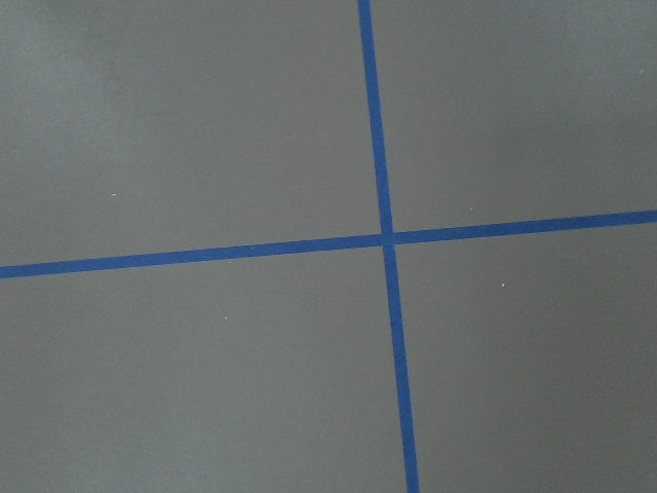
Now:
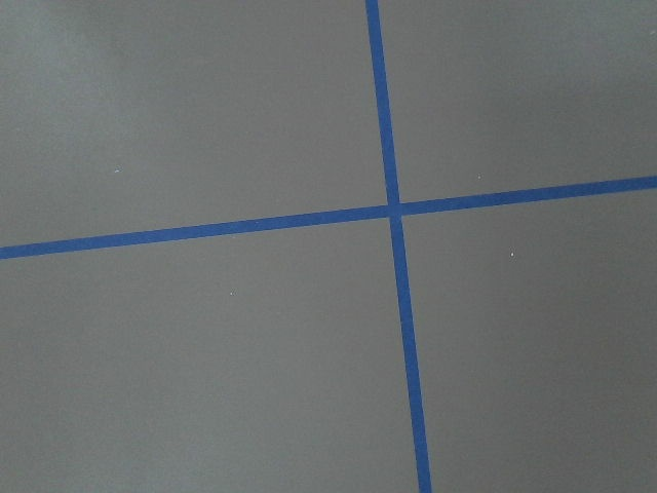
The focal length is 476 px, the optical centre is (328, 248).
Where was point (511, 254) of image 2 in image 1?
[502, 284]
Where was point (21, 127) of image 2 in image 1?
[17, 149]
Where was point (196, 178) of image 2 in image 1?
[192, 203]
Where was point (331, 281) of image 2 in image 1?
[324, 309]
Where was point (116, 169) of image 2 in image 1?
[112, 193]
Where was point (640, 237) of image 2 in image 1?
[626, 270]
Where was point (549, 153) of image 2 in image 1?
[540, 186]
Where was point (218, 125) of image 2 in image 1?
[214, 152]
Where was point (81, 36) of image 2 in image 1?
[80, 60]
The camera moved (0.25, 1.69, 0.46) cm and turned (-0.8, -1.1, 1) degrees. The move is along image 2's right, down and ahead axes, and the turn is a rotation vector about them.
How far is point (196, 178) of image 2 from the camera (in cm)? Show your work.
Match in image 1: (192, 203)
Lens distortion: small
With the camera's turn undone = (192, 203) rotated by (0.8, 1.1, -1) degrees = (201, 199)
Disparity in y = 199 - 178 = 21 px
Pixels from centre = 199 - 248 = -49 px
Depth = (focal length * move down - pixels from centre * move ahead) / disparity = (476 * 1.69 - (-49) * 0.46) / 21 = (804.44 - (-22.54)) / 21 = 826.98 / 21 = 39.4 cm
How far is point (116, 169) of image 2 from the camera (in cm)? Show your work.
Match in image 1: (112, 193)
Lens distortion: small
With the camera's turn undone = (112, 193) rotated by (0.8, 1.1, -1) degrees = (122, 190)
Disparity in y = 190 - 169 = 21 px
Pixels from centre = 190 - 248 = -58 px
Depth = (focal length * move down - pixels from centre * move ahead) / disparity = (476 * 1.69 - (-58) * 0.46) / 21 = (804.44 - (-26.68)) / 21 = 831.12 / 21 = 39.6 cm
